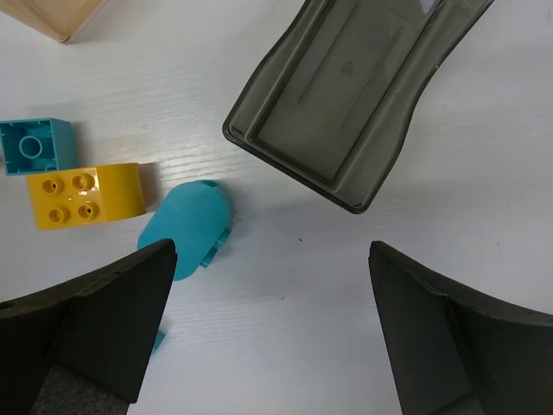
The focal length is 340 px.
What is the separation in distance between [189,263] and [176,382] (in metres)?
0.103

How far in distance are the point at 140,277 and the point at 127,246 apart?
125 mm

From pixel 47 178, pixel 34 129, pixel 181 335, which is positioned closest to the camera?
pixel 47 178

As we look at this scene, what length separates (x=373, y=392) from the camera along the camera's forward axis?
246mm

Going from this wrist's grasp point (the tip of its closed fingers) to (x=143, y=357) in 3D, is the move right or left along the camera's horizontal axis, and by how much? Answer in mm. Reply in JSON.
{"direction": "left", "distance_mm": 43}

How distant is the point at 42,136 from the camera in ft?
0.665

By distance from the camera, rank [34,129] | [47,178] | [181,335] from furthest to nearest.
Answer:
[181,335] → [34,129] → [47,178]

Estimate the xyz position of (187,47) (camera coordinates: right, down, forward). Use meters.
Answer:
(-0.061, -0.100, 0.213)

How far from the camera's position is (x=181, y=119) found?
0.218 metres

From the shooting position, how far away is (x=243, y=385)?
0.792 feet

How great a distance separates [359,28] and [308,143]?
79 millimetres

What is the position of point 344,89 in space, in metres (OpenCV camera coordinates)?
(0.039, -0.075, 0.219)

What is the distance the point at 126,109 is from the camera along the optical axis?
0.709 ft

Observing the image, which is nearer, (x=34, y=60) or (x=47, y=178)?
(x=47, y=178)

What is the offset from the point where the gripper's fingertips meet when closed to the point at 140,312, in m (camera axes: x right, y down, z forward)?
(-0.043, 0.017, -0.035)

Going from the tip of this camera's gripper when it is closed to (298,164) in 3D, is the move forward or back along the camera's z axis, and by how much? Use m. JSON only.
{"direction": "forward", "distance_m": 0.075}

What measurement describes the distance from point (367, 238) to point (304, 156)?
2.78 inches

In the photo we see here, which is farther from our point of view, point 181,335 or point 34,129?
point 181,335

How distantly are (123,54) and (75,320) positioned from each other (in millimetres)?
188

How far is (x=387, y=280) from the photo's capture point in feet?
0.405

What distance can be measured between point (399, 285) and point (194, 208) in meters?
0.124

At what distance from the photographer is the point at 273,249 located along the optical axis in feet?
0.756

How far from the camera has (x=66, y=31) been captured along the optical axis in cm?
20.4

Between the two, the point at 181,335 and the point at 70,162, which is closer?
the point at 70,162

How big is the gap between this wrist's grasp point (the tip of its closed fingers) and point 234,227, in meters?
0.083

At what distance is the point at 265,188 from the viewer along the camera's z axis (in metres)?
0.225

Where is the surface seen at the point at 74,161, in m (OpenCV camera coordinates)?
(-0.132, -0.028, 0.212)
